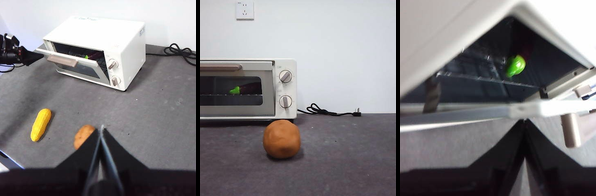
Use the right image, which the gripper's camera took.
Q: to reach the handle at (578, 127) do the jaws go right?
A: yes
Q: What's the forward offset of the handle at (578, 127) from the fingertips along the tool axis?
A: ~5.0 cm
